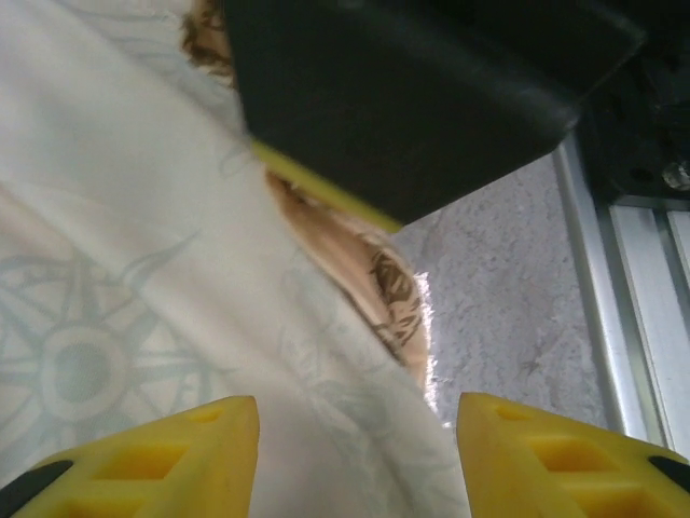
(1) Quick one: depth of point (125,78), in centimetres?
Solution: Somewhere near 15.3 centimetres.
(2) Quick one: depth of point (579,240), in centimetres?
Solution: Somewhere near 16.9 centimetres.
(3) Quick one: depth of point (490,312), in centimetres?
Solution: Somewhere near 15.0 centimetres.
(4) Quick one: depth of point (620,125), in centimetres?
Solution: Somewhere near 18.6 centimetres.
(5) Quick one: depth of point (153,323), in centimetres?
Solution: Somewhere near 12.6 centimetres.
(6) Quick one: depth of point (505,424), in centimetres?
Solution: Somewhere near 7.4 centimetres.
